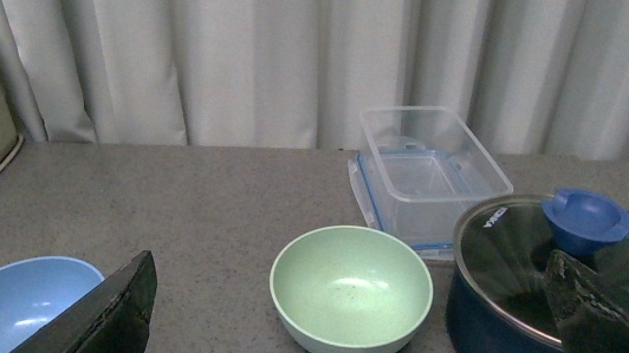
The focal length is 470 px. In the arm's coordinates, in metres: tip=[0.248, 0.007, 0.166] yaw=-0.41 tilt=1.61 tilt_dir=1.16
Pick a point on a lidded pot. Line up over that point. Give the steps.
Lidded pot: at (516, 340)
Spot straight below the gripper: below the picture
Gap right in the picture: about 0.135 m
Gap up in the picture: about 0.147 m
Picture right, in the arm's axes = (cos(yaw), sin(yaw)) = (cos(-0.41), sin(-0.41)) = (0.917, -0.399)
Picture up, in the arm's axes = (-sin(yaw), cos(yaw)) = (0.399, 0.917)
Move = gap right * picture right + gap up * picture up = 0.135 * (0.917, -0.399) + 0.147 * (0.399, 0.917) = (0.182, 0.081) m
Target = tip + move = (0.248, 0.007) + (0.182, 0.081) = (0.430, 0.088) m
Length of the move = sqrt(0.182^2 + 0.081^2) = 0.199 m
Lined up already (within 0.02 m)? 0.199 >= 0.02, so no
